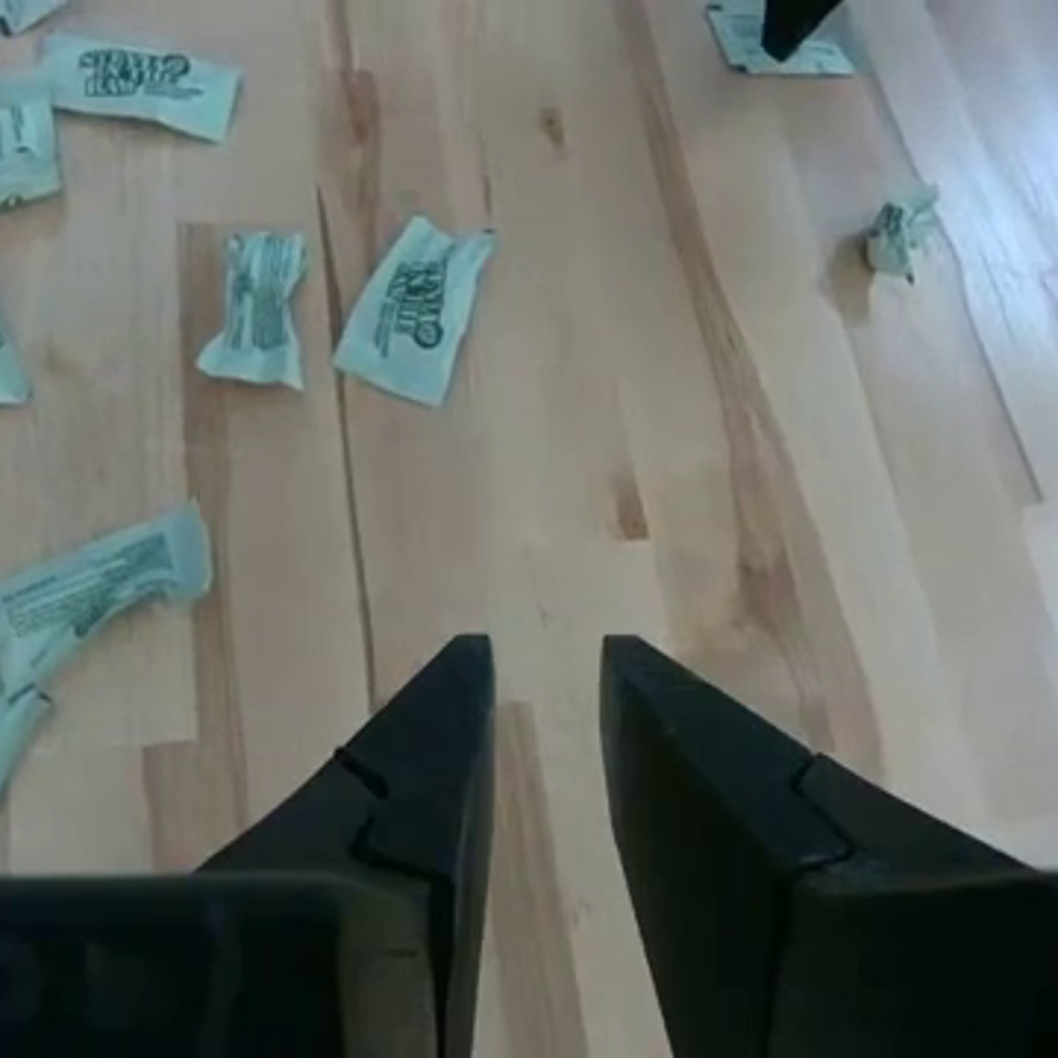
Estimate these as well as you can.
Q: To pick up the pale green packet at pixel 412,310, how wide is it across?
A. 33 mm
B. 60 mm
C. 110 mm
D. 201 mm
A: A.
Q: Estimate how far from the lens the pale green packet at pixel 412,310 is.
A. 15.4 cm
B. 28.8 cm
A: B.
